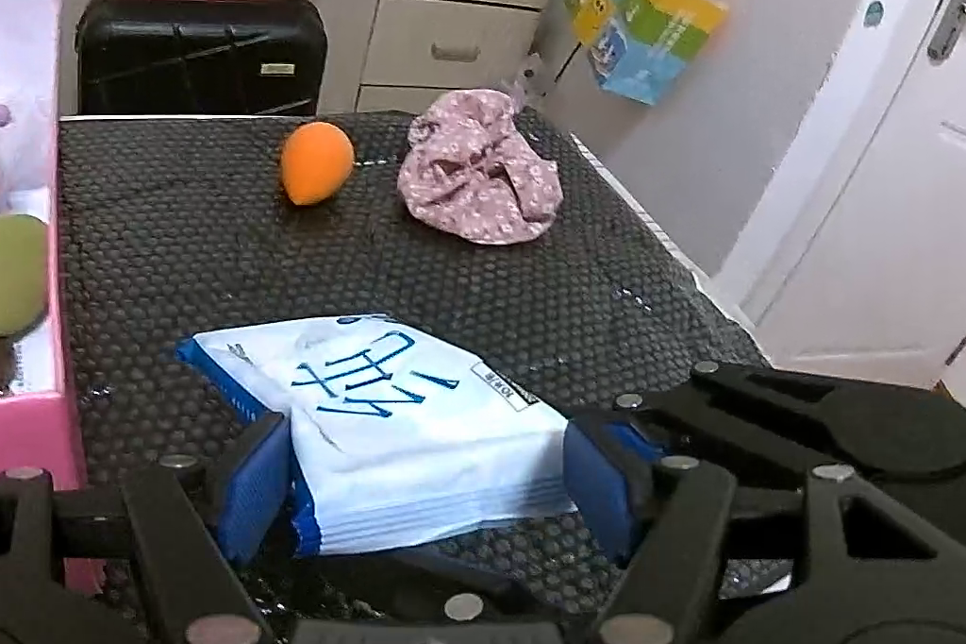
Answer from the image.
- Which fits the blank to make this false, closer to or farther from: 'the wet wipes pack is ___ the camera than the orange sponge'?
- farther from
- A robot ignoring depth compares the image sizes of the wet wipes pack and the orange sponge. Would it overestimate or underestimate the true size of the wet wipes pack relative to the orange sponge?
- overestimate
